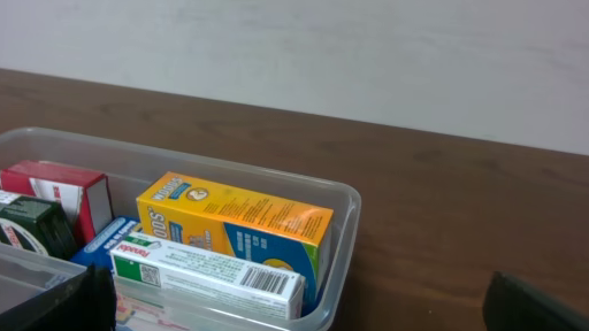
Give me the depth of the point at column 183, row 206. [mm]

About 262mm.

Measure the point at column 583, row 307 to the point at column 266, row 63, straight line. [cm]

Roughly 50.7cm in a straight line.

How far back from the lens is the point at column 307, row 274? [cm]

It's about 24.4cm away.

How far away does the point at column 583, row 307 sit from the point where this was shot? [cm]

It's 30.2cm away.

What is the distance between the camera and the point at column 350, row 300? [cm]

Maybe 30.4cm.

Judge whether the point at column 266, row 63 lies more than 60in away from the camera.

no

